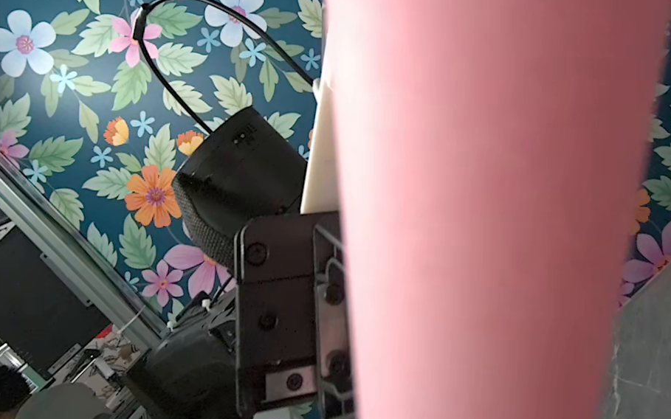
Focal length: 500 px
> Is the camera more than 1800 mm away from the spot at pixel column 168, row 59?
no
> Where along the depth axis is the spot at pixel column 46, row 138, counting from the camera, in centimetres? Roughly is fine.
~81 cm
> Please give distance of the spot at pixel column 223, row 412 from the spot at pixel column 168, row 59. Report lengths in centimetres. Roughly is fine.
~74 cm
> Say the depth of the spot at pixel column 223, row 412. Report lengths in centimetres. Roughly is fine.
~9 cm
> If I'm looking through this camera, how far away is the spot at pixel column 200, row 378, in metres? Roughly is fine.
~0.45 m
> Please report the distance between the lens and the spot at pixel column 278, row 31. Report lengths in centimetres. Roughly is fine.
~73 cm
